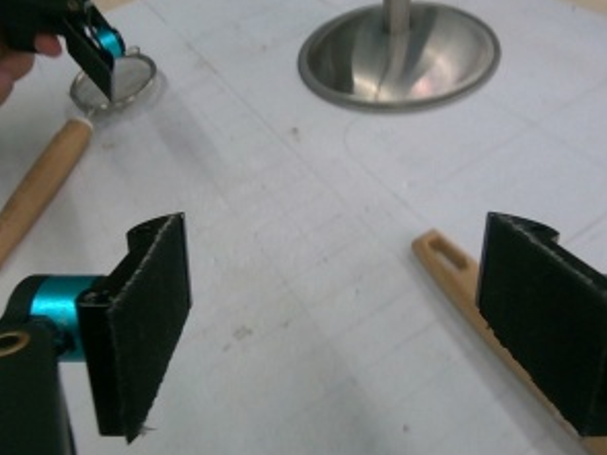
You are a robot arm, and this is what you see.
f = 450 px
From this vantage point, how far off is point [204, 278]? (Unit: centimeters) 23.2 centimeters
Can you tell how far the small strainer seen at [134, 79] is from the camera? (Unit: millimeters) 349 millimeters
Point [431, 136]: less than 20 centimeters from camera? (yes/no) no
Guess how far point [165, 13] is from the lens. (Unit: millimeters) 436 millimeters
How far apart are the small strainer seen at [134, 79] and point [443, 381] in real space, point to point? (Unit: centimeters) 31.0 centimeters
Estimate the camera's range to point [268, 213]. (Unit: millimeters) 256 millimeters
